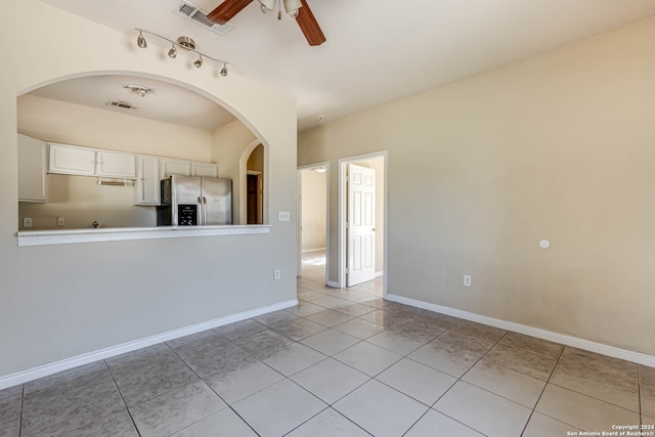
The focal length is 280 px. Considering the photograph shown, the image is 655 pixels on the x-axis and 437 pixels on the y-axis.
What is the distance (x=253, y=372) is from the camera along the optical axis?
6.88ft

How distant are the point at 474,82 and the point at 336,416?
3379mm

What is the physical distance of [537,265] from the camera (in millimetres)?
2695

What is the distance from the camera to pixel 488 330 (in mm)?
2869

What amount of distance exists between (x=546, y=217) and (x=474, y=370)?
1597 mm

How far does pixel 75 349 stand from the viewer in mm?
2180

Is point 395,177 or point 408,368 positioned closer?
point 408,368

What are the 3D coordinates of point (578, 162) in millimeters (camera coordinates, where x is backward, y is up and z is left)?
(-2469, 496, -2215)

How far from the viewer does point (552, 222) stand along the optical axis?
103 inches

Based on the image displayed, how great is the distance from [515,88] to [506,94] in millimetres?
88

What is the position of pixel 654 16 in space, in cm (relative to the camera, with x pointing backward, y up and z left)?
(-214, 154, -250)

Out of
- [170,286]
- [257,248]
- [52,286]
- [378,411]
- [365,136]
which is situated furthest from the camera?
[365,136]

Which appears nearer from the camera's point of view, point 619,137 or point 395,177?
point 619,137

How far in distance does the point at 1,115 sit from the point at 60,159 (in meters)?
2.07

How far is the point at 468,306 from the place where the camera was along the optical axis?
10.4 ft

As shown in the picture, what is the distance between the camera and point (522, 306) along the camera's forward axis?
279 cm

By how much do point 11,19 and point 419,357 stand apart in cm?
386

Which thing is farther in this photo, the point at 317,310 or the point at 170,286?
the point at 317,310

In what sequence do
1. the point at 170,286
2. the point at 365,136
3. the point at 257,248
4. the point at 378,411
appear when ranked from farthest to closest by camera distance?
the point at 365,136 > the point at 257,248 > the point at 170,286 > the point at 378,411

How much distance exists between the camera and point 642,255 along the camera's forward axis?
2225 millimetres

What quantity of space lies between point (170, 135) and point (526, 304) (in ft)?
17.9

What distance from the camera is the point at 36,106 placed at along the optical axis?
3605 mm

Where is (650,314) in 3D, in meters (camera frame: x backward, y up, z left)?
(-2.20, -0.75, -2.53)
